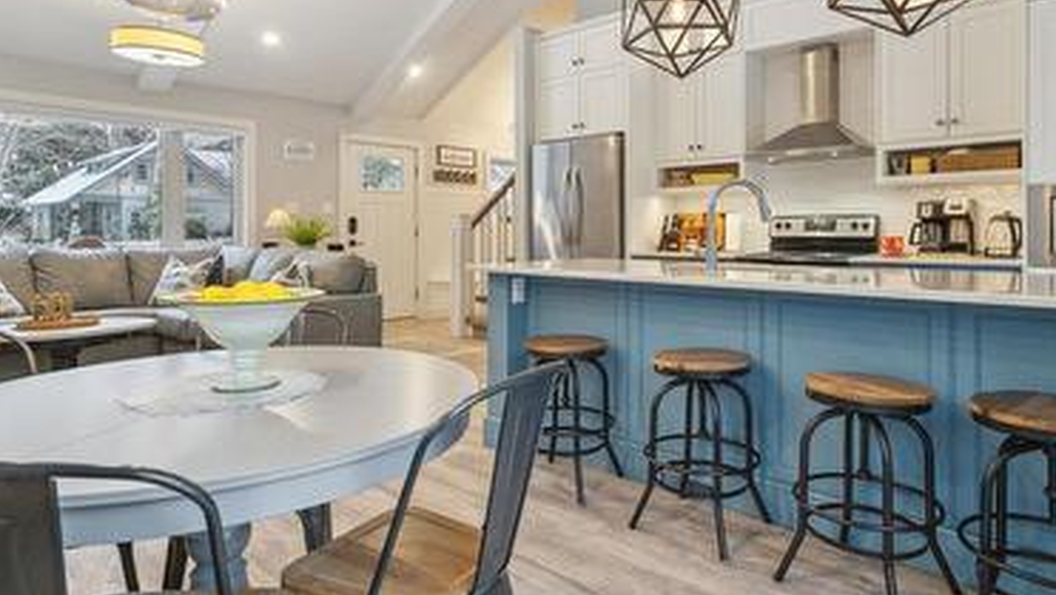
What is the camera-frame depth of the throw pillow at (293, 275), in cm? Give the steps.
Opposite edges: (269, 278), (311, 280)
Real size parallel to the image plane ≈ 33.0 cm
Size in pixels = √((311 - 269)² + (280 - 278)²) = 42 px
Focal length ≈ 700 px
Distance = focal length · real size / size in pixels = 700 · 33.0 / 42 = 550.0 cm
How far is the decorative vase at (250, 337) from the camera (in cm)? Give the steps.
Opposite edges: (181, 296), (316, 296)
Real size parallel to the image plane ≈ 28.8 cm
Size in pixels = 316 - 181 = 135 px
Distance = focal length · real size / size in pixels = 700 · 28.8 / 135 = 149.3 cm
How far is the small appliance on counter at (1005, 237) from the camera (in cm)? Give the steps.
Opposite edges: (1004, 210), (1004, 258)
Real size parallel to the image plane ≈ 28.0 cm
Size in pixels = 258 - 210 = 48 px
Distance = focal length · real size / size in pixels = 700 · 28.0 / 48 = 408.3 cm
